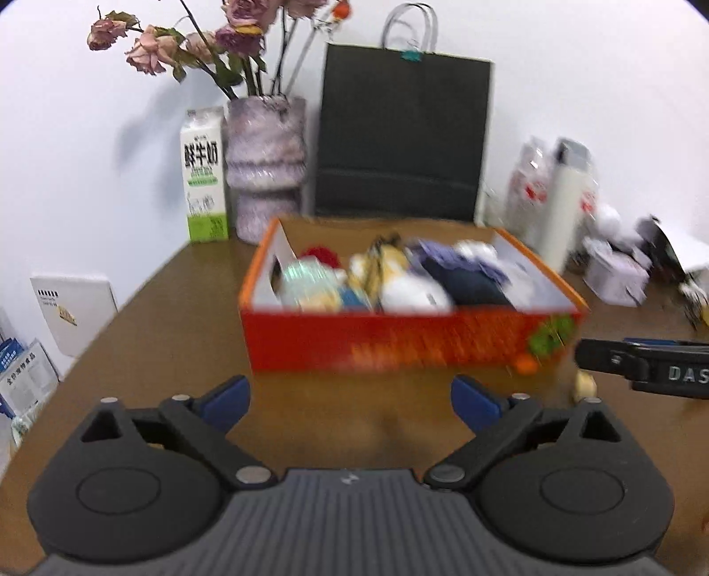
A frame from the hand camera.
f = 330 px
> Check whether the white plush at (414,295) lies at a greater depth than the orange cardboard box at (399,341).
Yes
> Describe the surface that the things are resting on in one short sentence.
They are on a brown tabletop against a white wall.
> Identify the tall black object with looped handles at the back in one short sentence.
It is a black paper bag.
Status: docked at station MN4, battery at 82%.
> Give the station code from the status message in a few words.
Station MN4
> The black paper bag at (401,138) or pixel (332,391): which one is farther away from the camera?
black paper bag at (401,138)
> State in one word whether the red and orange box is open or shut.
Open
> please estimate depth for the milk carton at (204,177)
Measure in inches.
18.9
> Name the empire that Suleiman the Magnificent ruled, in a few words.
The Ottoman Empire
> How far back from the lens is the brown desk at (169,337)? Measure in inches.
12.3
